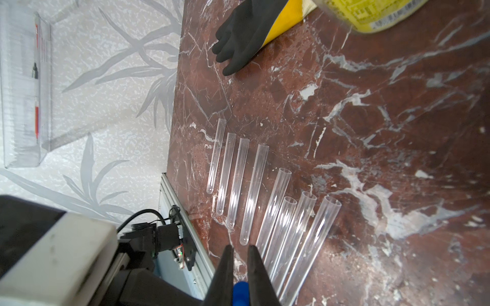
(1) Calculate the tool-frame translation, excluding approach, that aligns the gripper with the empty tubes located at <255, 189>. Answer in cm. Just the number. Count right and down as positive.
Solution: (2.3, 7.2)
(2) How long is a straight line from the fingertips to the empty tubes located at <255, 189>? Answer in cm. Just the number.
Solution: 16.5
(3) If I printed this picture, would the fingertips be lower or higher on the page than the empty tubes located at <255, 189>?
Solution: lower
